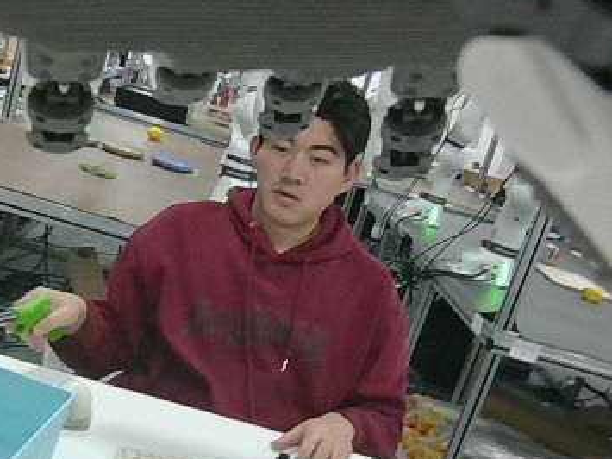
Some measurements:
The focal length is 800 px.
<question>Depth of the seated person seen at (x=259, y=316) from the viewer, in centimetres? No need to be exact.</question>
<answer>About 138 cm</answer>
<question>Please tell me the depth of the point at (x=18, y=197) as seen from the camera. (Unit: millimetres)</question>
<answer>About 2153 mm</answer>
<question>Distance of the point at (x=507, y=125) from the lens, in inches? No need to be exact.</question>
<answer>About 4 in</answer>
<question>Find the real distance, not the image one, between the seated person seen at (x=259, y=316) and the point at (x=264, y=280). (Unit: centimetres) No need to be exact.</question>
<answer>About 6 cm</answer>
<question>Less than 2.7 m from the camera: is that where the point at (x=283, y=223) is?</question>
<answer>Yes</answer>
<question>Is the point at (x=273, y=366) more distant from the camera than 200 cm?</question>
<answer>No</answer>
